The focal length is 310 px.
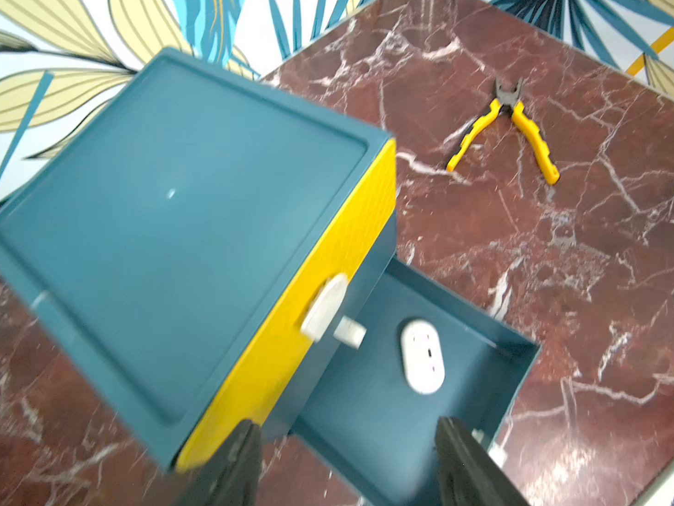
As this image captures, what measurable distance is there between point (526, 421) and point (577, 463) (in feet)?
0.161

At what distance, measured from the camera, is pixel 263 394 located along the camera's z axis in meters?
0.177

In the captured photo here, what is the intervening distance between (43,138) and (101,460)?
428 millimetres

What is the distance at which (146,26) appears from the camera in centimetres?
46.0

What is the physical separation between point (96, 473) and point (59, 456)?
0.057 meters

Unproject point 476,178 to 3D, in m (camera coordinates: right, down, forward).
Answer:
(0.188, -0.094, 0.408)

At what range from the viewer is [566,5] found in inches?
19.55

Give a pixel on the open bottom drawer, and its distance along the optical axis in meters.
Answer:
(514, 378), 0.282 meters

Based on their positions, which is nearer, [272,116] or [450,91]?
[272,116]

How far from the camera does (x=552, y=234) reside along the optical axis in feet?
1.185

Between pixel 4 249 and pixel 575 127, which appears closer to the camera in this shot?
pixel 4 249

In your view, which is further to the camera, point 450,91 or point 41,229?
point 450,91

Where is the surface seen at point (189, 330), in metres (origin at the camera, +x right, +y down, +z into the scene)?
(-0.072, 0.036, 0.155)

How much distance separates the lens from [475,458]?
0.239ft

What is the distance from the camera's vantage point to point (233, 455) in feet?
0.254

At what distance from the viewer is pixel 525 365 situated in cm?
27.3

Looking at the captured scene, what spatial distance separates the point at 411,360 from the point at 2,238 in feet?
1.078

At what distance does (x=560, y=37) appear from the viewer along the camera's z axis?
1.740ft
